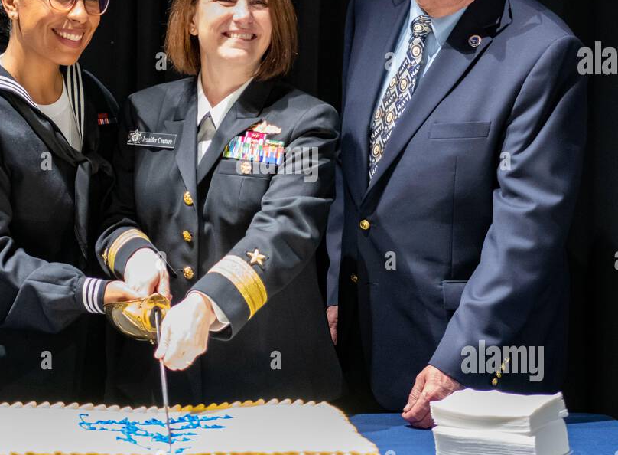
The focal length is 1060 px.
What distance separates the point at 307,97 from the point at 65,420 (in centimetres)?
113

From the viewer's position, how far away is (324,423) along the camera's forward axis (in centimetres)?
221

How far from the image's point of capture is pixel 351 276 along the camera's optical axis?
3.09 metres

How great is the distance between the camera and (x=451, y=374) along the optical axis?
2.60 meters

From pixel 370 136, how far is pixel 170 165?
583 millimetres

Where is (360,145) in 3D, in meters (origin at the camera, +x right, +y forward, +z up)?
(0.14, 2.97, 0.23)

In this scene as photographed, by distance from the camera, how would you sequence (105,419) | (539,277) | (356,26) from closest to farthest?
(105,419) → (539,277) → (356,26)

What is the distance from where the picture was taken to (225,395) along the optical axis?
2.85 metres

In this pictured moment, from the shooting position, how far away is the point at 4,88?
273 cm

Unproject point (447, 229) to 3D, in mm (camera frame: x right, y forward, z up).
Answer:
(369, 2846, -5)

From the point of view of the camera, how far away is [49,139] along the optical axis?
9.06 ft

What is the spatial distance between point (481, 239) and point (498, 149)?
9.6 inches

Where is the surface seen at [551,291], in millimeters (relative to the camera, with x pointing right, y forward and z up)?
(664, 2936, -175)

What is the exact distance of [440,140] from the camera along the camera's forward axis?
2.83 metres

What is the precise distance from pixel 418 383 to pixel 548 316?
549 millimetres

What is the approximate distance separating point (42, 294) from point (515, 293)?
3.84 ft

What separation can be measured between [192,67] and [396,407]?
1.11 metres

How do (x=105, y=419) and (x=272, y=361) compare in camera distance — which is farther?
(x=272, y=361)

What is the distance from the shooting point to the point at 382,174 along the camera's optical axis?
2883 millimetres

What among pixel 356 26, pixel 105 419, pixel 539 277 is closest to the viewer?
pixel 105 419

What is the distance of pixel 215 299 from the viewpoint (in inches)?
99.0

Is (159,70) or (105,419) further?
(159,70)
